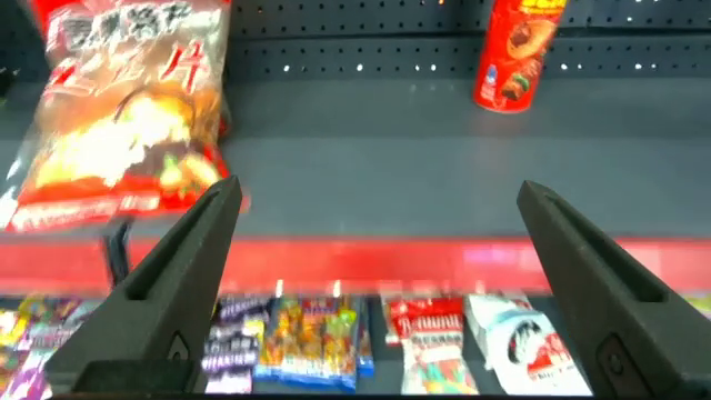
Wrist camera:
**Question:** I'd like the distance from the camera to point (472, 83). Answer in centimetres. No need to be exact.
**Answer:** 50 centimetres.

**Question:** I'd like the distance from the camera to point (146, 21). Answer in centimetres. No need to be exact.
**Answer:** 33 centimetres.

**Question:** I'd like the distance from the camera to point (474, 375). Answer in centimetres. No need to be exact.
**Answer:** 61 centimetres.

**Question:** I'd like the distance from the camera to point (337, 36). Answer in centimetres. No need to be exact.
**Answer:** 48 centimetres.

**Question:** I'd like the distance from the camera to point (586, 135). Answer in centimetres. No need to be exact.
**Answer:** 39 centimetres.

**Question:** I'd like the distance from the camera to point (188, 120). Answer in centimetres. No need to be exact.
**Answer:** 30 centimetres.

